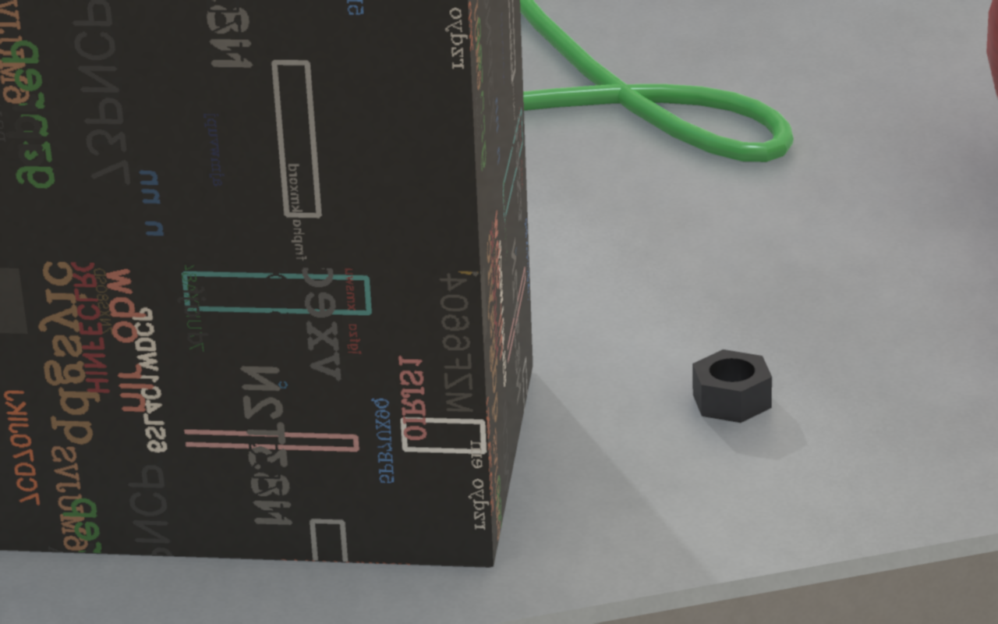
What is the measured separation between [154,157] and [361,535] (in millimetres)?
74

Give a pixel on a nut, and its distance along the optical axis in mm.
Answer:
(732, 385), 508 mm

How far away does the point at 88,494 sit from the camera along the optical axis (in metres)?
0.475

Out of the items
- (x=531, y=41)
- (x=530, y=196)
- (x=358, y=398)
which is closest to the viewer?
(x=358, y=398)

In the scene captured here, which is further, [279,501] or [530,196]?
[530,196]

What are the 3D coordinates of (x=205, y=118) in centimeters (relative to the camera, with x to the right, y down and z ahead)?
(-4.5, -2.9, 43.7)

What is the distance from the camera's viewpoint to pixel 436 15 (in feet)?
1.392

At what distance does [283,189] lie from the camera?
17.40 inches

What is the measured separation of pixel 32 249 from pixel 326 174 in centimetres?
5.0

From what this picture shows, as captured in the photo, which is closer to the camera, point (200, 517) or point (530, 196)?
point (200, 517)

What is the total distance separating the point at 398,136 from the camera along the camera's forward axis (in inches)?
17.14

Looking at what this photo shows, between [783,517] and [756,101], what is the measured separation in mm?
151

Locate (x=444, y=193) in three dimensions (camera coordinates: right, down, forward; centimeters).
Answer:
(-0.8, -1.8, 43.9)

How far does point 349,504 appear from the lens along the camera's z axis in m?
0.470

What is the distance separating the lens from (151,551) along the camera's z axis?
0.479m

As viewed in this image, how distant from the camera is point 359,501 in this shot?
47.0 cm

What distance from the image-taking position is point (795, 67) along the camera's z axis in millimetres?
636

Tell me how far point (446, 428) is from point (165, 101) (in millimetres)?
70
